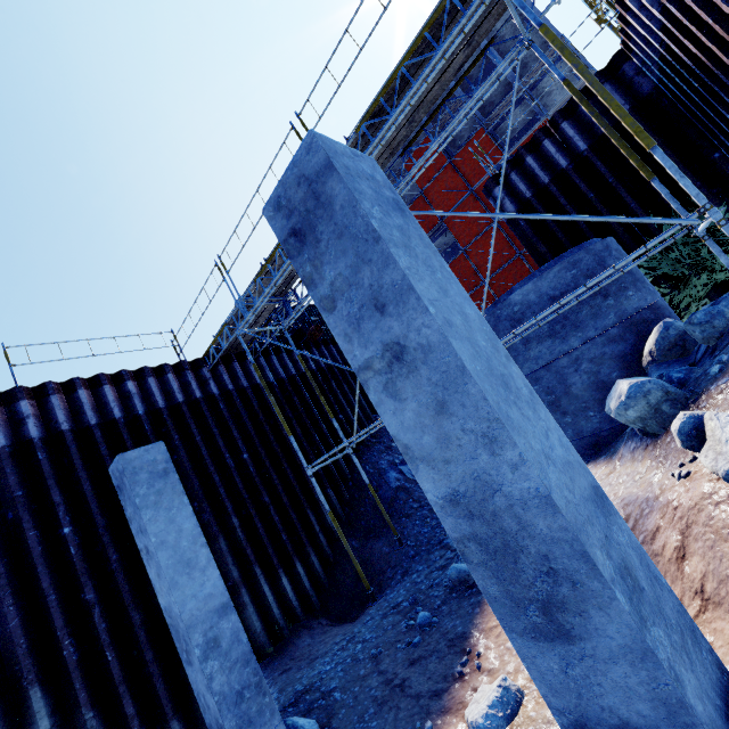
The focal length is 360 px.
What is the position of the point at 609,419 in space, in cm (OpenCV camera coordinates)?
(438, 99, 650)

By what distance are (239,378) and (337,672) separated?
26.0 ft

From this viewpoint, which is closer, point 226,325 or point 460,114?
point 460,114

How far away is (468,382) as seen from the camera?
1714 mm

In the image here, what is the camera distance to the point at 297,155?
2127mm

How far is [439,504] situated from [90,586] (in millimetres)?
8163

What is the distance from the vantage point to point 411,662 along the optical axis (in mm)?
5023

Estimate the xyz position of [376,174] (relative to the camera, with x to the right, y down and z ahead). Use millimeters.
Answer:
(77, -1225, 2354)

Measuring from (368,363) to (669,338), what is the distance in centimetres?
608

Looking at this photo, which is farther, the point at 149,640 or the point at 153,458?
the point at 149,640

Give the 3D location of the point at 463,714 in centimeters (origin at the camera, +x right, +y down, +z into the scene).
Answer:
(101, 358, 373)

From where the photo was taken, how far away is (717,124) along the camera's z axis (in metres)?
7.02

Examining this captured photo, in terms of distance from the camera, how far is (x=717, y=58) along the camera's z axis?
5.54 meters

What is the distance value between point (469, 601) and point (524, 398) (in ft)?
16.2

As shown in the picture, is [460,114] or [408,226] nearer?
[408,226]

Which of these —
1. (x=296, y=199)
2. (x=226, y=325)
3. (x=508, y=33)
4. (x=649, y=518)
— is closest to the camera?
(x=296, y=199)

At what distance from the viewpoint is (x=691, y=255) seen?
769cm

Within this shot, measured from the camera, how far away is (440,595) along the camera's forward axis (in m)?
6.27

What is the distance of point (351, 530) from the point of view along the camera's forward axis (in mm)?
10789

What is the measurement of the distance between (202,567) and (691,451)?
19.2 ft

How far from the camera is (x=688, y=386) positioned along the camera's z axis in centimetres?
426

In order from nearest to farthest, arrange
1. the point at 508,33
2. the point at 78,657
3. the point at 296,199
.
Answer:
1. the point at 296,199
2. the point at 78,657
3. the point at 508,33

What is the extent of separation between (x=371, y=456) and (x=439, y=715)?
875 cm
